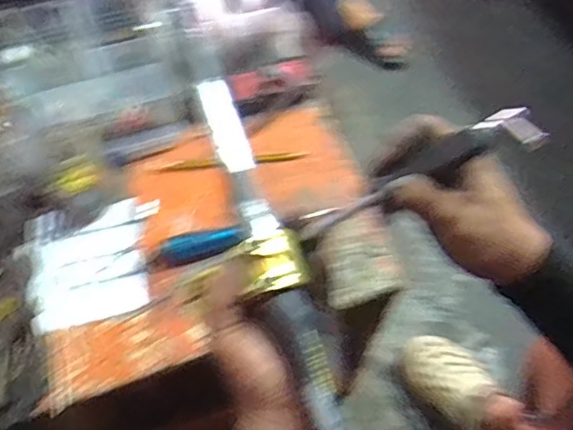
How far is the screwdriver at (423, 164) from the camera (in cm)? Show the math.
Edges: (298, 234), (547, 133)
Real size parallel to the image plane ≈ 19.7 cm
Apparent size = sqrt((547 - 298)^2 + (234 - 133)^2) = 269 px
Focal length ≈ 550 px
Distance from the camera = focal length * real size / apparent size = 550 * 19.7 / 269 = 40.3 cm
